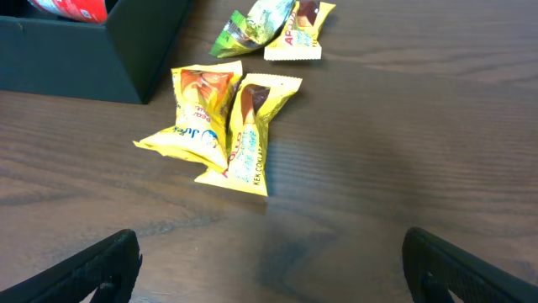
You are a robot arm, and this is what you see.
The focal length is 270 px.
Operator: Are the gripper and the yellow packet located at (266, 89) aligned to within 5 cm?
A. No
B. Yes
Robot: B. Yes
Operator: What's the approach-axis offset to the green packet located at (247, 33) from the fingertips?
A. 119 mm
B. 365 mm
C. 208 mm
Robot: C. 208 mm
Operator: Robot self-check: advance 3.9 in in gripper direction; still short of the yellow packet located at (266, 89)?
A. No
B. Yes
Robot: B. Yes
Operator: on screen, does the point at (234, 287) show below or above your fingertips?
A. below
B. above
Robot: A. below
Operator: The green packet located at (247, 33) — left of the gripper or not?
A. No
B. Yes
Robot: B. Yes
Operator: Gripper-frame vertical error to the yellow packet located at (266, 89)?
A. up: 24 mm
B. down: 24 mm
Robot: A. up: 24 mm
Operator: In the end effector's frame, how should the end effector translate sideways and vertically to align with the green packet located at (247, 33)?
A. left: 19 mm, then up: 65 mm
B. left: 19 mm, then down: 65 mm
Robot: A. left: 19 mm, then up: 65 mm
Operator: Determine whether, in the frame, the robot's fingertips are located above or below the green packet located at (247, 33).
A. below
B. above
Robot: A. below
